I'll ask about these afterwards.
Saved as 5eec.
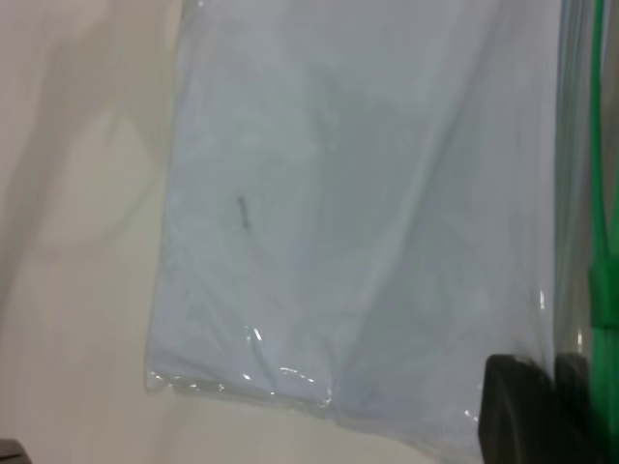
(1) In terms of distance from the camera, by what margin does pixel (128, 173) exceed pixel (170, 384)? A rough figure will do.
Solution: Around 2 in, I think.
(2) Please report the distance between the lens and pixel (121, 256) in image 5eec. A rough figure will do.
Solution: 13 in.
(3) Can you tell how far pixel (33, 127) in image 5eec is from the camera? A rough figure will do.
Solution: 17 in from the camera.
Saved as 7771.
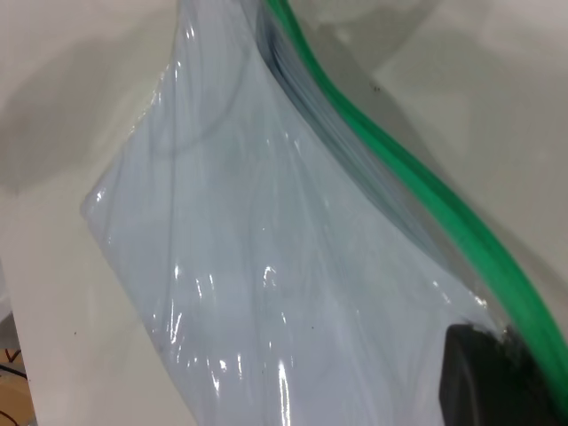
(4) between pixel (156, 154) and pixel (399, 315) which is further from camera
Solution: Looks like pixel (156, 154).
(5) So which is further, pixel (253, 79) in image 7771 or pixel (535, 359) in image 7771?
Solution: pixel (253, 79) in image 7771
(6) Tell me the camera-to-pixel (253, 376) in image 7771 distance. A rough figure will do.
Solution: About 10 in from the camera.
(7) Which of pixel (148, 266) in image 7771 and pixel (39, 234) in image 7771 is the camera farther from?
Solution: It's pixel (39, 234) in image 7771.
